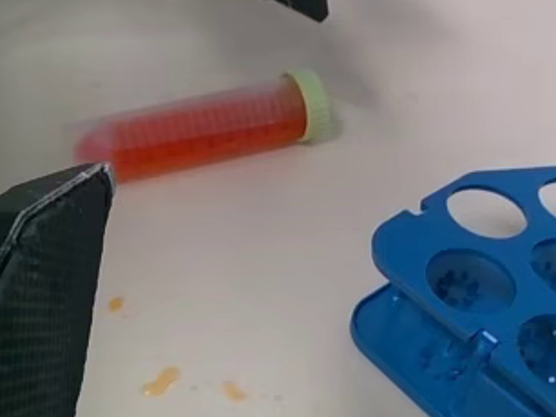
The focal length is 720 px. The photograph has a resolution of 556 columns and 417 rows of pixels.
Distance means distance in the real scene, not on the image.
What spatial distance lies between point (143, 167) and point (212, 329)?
8.1 centimetres

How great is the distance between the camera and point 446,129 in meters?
0.35

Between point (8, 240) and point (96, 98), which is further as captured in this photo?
point (96, 98)

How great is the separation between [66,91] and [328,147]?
132 millimetres

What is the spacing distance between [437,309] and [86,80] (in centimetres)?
22.6

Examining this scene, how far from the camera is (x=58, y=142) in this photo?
1.050ft

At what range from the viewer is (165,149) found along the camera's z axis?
0.30 m

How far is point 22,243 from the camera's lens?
0.234 feet

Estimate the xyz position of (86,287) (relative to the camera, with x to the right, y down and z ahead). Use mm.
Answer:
(-23, 9, 88)

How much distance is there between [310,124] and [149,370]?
0.447 feet

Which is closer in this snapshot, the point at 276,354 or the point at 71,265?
the point at 71,265

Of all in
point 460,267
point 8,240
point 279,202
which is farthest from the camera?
point 279,202

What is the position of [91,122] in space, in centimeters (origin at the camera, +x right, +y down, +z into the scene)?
(-8.6, -4.1, 33.3)

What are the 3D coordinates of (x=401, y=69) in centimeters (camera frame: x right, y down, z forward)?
(6.8, -7.7, 38.8)

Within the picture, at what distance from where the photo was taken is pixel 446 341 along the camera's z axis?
21.4cm

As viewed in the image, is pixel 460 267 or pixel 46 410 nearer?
pixel 46 410

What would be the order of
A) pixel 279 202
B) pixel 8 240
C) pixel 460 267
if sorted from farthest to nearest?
pixel 279 202 > pixel 460 267 > pixel 8 240

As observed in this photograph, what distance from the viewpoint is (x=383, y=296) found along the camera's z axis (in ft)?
0.87

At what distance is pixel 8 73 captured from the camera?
35.6 centimetres

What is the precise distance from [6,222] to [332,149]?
264mm

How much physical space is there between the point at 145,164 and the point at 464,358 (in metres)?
0.15

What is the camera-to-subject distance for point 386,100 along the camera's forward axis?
36.5cm

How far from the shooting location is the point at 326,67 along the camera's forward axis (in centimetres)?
38.3
